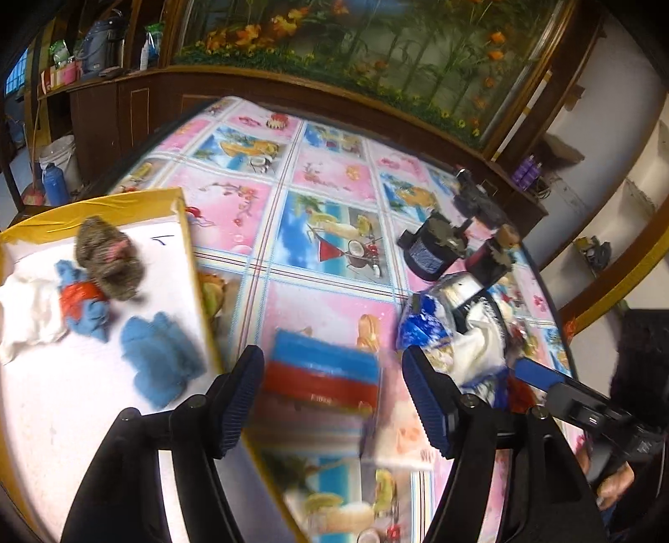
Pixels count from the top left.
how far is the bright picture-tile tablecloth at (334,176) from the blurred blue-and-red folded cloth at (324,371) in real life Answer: 307 mm
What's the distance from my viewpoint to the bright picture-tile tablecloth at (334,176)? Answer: 379 mm
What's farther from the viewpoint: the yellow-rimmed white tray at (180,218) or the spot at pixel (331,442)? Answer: the yellow-rimmed white tray at (180,218)
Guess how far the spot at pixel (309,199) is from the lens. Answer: 321 mm
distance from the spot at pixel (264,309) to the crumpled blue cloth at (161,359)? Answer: 101 mm
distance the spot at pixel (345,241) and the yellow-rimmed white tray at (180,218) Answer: 181 mm
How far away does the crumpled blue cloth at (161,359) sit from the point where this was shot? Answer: 123 mm
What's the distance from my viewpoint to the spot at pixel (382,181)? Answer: 422 mm
